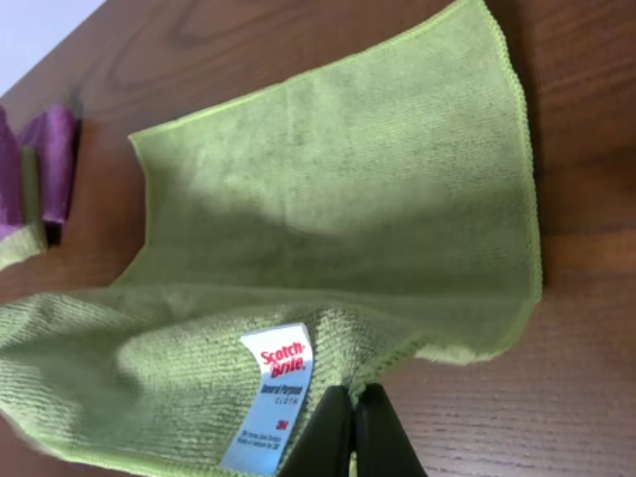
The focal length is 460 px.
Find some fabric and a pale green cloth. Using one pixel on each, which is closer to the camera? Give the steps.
Fabric: pixel (49, 132), depth ≈ 48.0 cm
Pale green cloth: pixel (341, 194), depth ≈ 26.0 cm
Comparison: 26.0 < 48.0
Closer: pale green cloth
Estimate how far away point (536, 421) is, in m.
0.189
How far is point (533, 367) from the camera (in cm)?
19.3
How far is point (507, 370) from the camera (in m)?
0.199
